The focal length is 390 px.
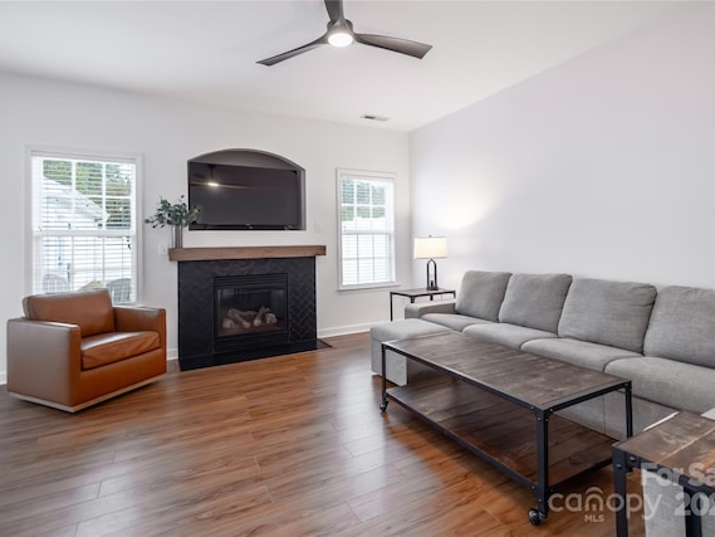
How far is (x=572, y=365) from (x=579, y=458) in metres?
0.51

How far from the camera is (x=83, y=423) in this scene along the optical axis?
105 inches

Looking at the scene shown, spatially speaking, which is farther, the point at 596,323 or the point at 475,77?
the point at 475,77

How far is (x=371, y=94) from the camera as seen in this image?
4.04 m

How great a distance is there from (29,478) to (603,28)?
455 cm

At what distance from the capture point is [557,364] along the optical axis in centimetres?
219

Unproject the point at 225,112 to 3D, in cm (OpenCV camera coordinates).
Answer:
(-147, -174, 437)

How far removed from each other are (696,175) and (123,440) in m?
4.05

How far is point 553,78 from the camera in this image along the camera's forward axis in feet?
11.2

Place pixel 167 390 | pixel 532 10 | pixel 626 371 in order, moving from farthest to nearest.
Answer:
pixel 167 390, pixel 532 10, pixel 626 371

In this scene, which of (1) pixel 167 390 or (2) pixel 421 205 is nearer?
(1) pixel 167 390

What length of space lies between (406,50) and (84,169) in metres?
3.23

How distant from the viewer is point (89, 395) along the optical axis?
9.34 ft

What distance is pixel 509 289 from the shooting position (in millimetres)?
3578

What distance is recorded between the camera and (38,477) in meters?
2.04

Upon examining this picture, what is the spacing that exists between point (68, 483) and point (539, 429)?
2271 mm

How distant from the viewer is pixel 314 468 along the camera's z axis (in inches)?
80.3

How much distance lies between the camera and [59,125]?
3673 mm

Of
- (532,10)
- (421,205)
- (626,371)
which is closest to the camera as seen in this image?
(626,371)

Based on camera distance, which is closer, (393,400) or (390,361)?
(393,400)

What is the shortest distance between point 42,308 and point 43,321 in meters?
0.12

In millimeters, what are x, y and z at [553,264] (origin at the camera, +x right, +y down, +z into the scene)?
(1809, -34, 3514)

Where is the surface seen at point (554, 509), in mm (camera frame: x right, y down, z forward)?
(862, 1053, 1664)
